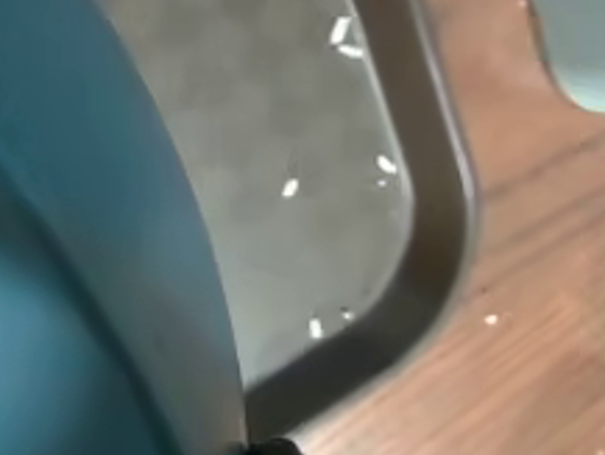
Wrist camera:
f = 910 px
the surface at column 578, row 434 depth (inches)	13
farther one between the surface at column 511, row 434 and the surface at column 517, row 4	surface at column 511, row 434
the surface at column 581, row 68 camera depth (inches)	11
viewer distance to the surface at column 151, row 20 (inches)	9
